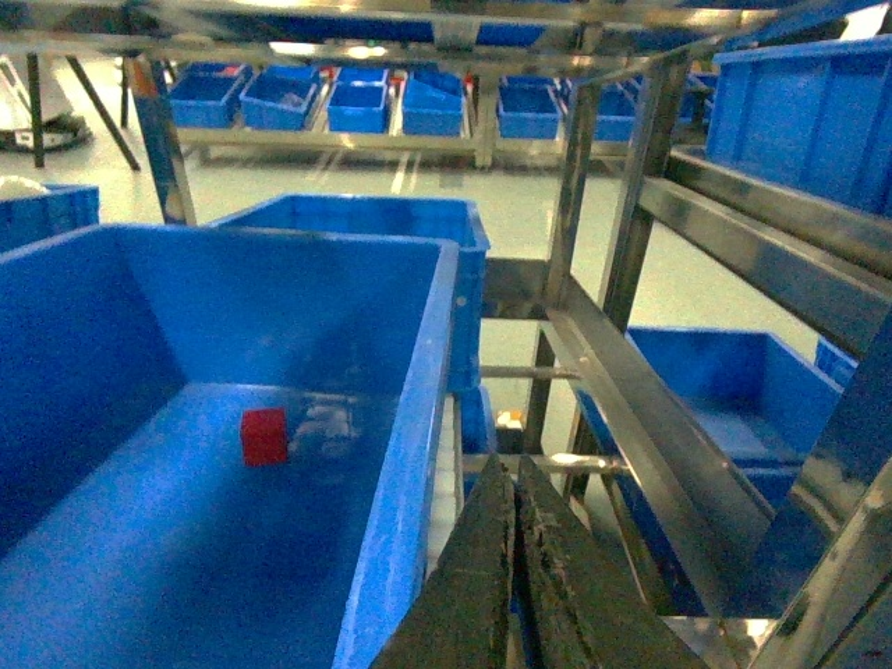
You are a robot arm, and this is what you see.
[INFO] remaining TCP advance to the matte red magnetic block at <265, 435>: 28.9 centimetres
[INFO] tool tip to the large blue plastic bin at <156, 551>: 38.5 centimetres
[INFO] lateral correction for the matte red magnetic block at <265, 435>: 17.6 centimetres to the left
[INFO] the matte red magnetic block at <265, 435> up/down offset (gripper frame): 22.9 centimetres down
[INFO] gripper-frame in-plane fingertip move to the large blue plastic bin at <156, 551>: 22.5 centimetres to the left, then 25.1 centimetres down
